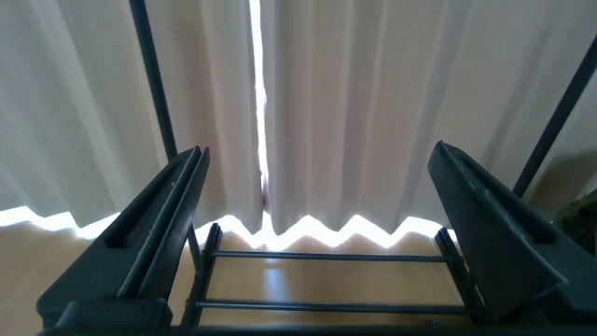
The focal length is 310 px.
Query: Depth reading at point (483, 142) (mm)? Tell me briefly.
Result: From the viewpoint of this photo, point (483, 142) is 805 mm away.
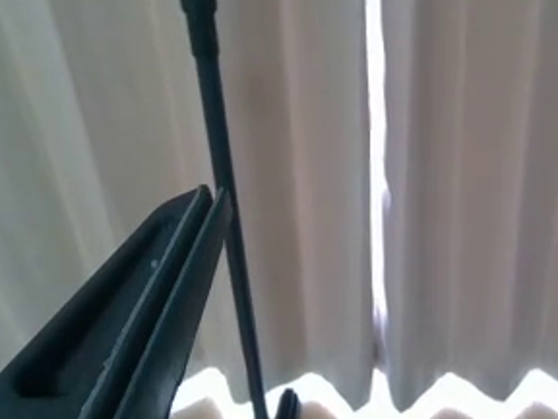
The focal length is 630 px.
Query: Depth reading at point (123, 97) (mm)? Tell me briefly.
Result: From the viewpoint of this photo, point (123, 97) is 904 mm away.
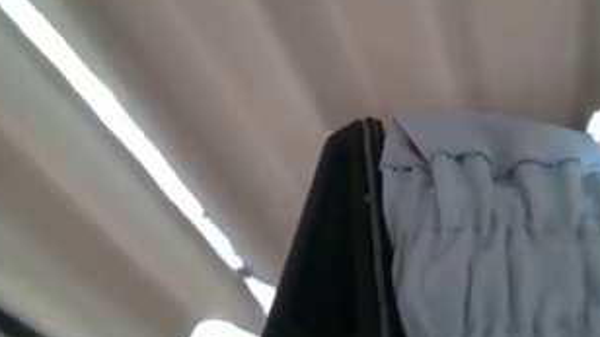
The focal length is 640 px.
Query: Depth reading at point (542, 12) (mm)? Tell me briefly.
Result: From the viewpoint of this photo, point (542, 12) is 858 mm away.
